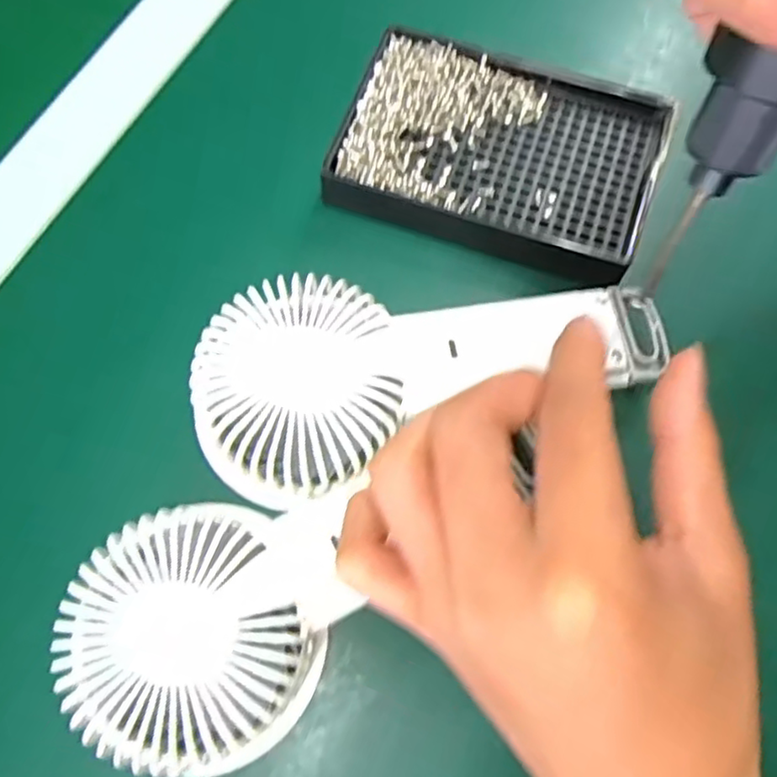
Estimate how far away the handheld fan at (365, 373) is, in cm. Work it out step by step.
Opposite edges: (201, 451), (649, 297)
Actual span ≈ 18.2 cm
Span in pixels = √((649 − 201)² + (451 − 297)²) = 474 px
Focal length ≈ 660 px
Distance = focal length × actual span / span in pixels = 660 × 18.2 / 474 = 25.3 cm
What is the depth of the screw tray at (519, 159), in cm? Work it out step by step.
Opposite edges: (349, 105), (649, 201)
Actual span ≈ 14.2 cm
Span in pixels = √((649 − 349)² + (201 − 105)²) = 315 px
Distance = focal length × actual span / span in pixels = 660 × 14.2 / 315 = 29.8 cm
